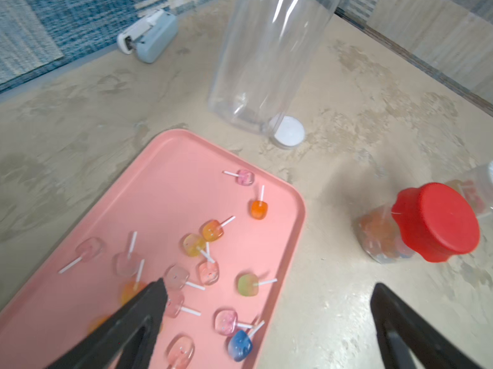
The pink tray @ (x=172, y=191) stays where it is. Does the red lid need to be moved left or right to reach it?
A) right
B) left
=> B) left
In image coordinates, is the stapler located right or left of the red lid?
A) left
B) right
=> A) left
Which way does the pink tray @ (x=172, y=191) have to go in the picture to reach the stapler? Up or down?
A) up
B) down
=> A) up
In the image, does the stapler appear up or down from the red lid?
A) up
B) down
=> A) up
quick depth q: does the red lid need to go farther from the cam or closer to the cam to get to the stapler?
A) closer
B) farther
=> B) farther
